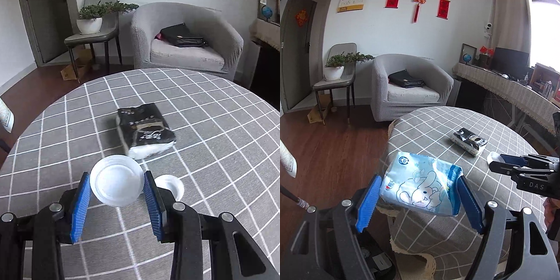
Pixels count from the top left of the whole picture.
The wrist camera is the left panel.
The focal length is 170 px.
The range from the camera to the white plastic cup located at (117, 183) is 12.3 cm.
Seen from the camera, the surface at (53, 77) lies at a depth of 156.0 cm.
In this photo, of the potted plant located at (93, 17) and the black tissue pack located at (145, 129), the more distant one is the potted plant.
